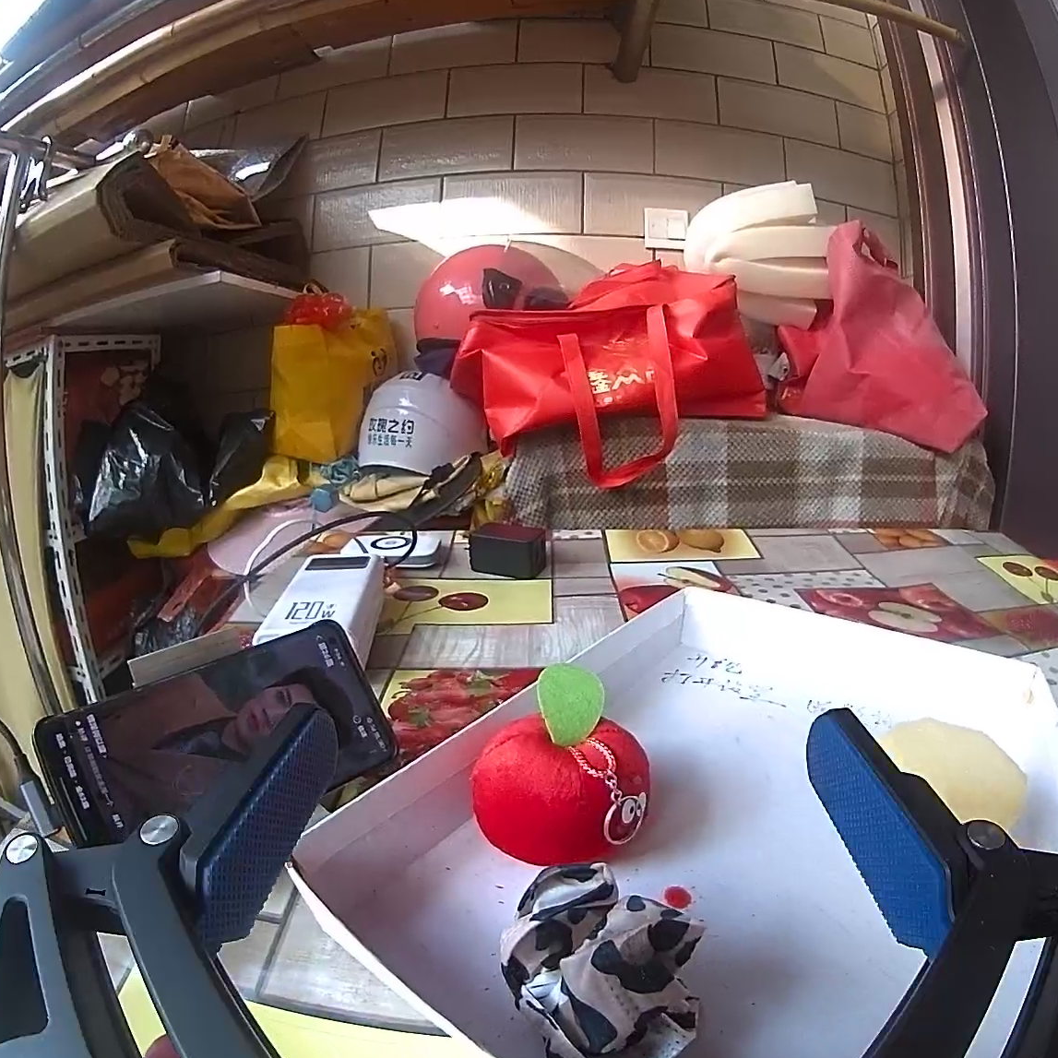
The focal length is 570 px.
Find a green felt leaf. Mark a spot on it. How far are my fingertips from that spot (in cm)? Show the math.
Where the fingertips would meet: pixel (569, 707), depth ≈ 13.1 cm
Green felt leaf: pixel (571, 706), depth ≈ 21.6 cm
Ahead = object depth - fingertip depth = 21.6 - 13.1 = 8.5 cm
Right of the fingertips ≈ 0.1 cm
Down from the fingertips ≈ 2.2 cm
Distance = √(ahead² + right² + down²) = √(8.5² + 0.1² + 2.2²) = 8.8 cm
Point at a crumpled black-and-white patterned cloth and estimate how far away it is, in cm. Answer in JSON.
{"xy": [599, 967], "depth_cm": 10.9}
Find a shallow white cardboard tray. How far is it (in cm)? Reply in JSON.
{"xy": [1029, 683], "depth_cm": 25.3}
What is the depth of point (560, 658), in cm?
37.3
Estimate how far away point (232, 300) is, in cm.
70.1
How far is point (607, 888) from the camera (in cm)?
13.3
